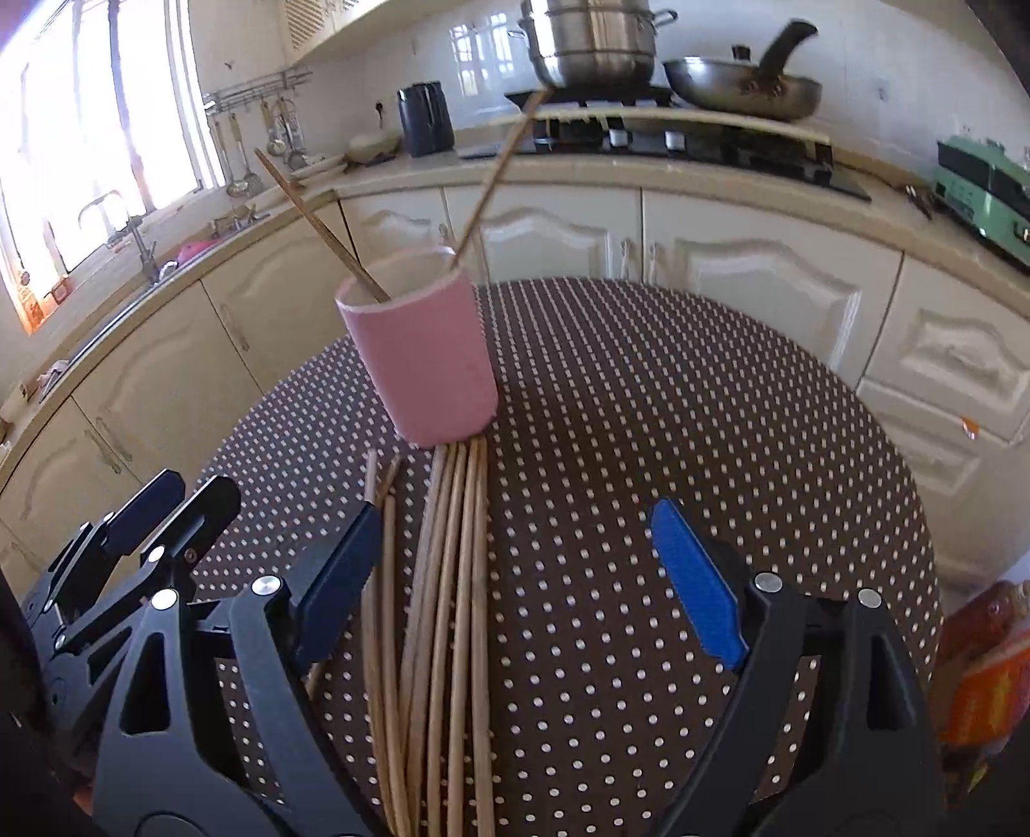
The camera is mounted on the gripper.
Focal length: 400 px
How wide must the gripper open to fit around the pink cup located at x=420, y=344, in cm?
My estimate is 7.5cm.
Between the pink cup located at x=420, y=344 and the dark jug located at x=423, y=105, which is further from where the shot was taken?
The dark jug, I'd say.
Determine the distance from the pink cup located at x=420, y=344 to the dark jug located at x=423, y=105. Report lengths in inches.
approx 41.1in
